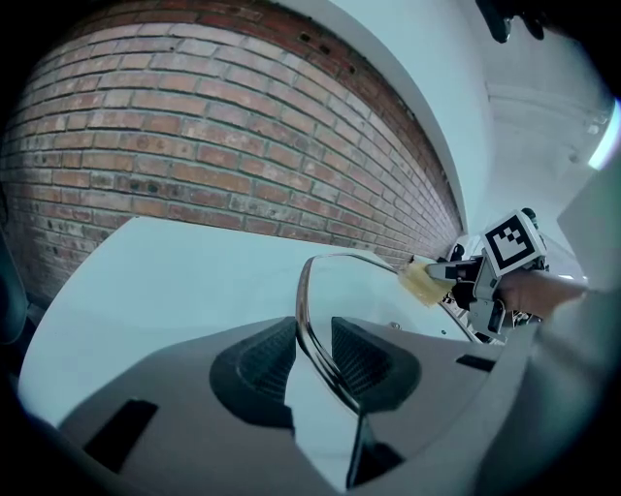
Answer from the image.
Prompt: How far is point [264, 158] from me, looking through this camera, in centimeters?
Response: Approx. 37.1 centimeters.

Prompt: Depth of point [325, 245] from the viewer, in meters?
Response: Approx. 0.490 meters.

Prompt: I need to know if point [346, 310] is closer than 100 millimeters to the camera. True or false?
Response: False.

